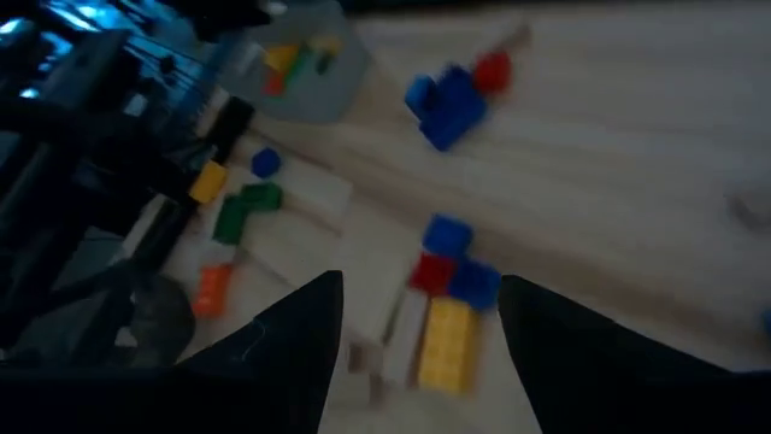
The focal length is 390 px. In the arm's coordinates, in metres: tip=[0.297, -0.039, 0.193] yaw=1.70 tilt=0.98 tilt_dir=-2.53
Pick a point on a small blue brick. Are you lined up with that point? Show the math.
Small blue brick: at (448, 235)
Going straight down, the gripper lands at: (579, 361)
Error right in the picture ≈ -0.079 m
Error up in the picture ≈ 0.105 m
Picture right, in the arm's axes = (cos(yaw), sin(yaw)) = (cos(1.70), sin(1.70)) = (-0.129, 0.992)
Picture up, in the arm's axes = (-sin(yaw), cos(yaw)) = (-0.992, -0.129)
Move = error right * picture right + error up * picture up = -0.079 * (-0.129, 0.992) + 0.105 * (-0.992, -0.129) = (-0.094, -0.092) m
New position = tip + move = (0.297, -0.039) + (-0.094, -0.092) = (0.203, -0.131) m
Distance to move = sqrt((-0.094)^2 + (-0.092)^2) = 0.132 m
Lined up (within 0.02 m)? 0.132 >= 0.02, so no
